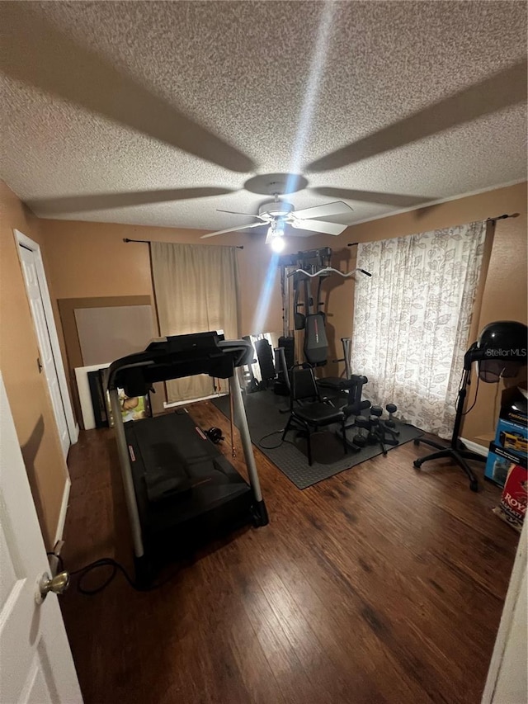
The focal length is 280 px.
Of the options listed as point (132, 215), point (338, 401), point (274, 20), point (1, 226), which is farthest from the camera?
point (338, 401)

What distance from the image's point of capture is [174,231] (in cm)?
359

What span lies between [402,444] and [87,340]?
147 inches

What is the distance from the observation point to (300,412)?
2.73 m

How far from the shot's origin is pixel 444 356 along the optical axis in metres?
2.82

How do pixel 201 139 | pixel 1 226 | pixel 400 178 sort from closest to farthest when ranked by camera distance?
pixel 201 139, pixel 1 226, pixel 400 178

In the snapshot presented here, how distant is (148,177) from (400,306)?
274 cm

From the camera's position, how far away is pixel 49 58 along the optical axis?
95 cm

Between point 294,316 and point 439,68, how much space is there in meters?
2.94

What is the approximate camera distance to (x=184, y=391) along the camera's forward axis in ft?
13.0

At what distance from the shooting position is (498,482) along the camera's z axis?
7.36 feet

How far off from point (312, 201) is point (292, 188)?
458 millimetres

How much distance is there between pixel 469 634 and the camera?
1.32 meters

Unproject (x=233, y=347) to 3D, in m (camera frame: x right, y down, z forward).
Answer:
(-0.18, -0.03, 1.68)

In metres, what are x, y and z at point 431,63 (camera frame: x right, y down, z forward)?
(0.63, -1.08, 1.03)

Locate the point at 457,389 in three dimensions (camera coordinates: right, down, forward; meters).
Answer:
(1.94, 0.37, 2.76)

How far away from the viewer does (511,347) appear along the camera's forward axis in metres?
2.06

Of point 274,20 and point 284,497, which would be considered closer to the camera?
point 274,20

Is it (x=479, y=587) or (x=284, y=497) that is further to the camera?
(x=284, y=497)

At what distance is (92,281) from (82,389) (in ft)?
4.29

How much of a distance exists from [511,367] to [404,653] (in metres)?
2.01

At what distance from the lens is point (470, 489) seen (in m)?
2.21

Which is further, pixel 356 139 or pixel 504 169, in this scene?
pixel 504 169
